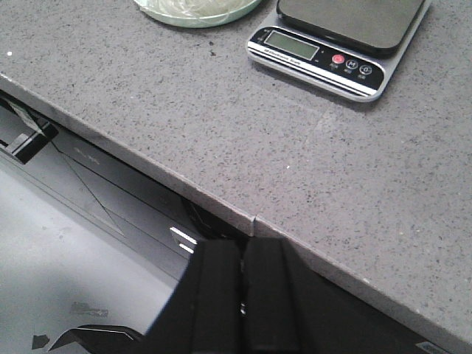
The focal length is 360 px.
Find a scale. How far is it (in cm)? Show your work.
Pixel: (339, 44)
Edge pixels: (246, 51), (405, 51)
Span in pixels = 405 - 246 = 159 px
True span: about 16.0 cm
Distance from the camera = focal length * true span / span in pixels = 360 * 16.0 / 159 = 36.2 cm
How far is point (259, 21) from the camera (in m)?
0.433
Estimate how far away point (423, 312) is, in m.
0.263
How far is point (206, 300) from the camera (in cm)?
7.9
